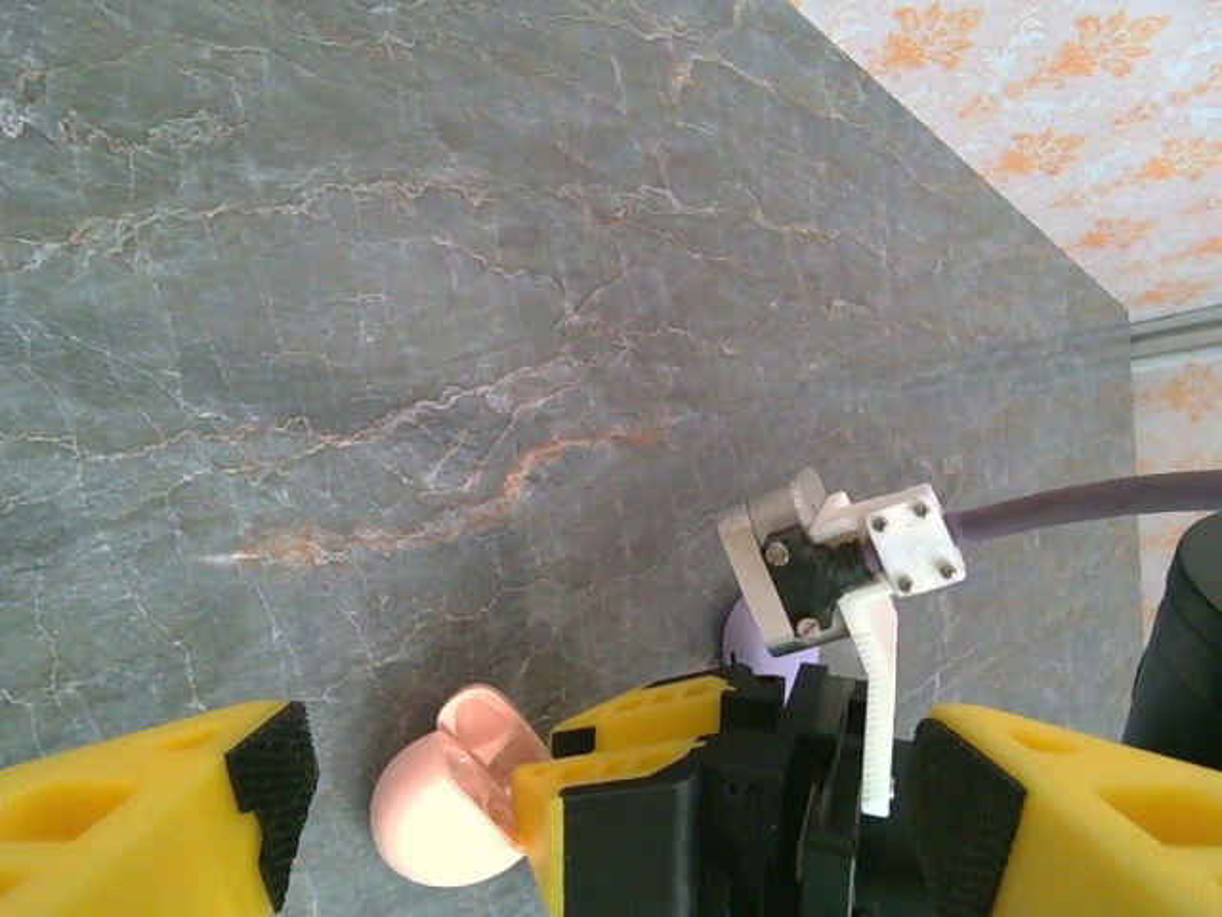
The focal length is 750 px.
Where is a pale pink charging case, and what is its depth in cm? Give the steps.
Position in the image: (443, 826)
Edge pixels: (409, 745), (522, 851)
Size in pixels = √((522 - 409)² + (851 - 745)²) = 155 px
Physical size ≈ 4.3 cm
Distance from the camera = focal length × physical size / size in pixels = 750 × 4.3 / 155 = 20.8 cm
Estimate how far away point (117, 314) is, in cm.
18.7
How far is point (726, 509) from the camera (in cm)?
32.3
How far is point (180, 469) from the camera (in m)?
0.193
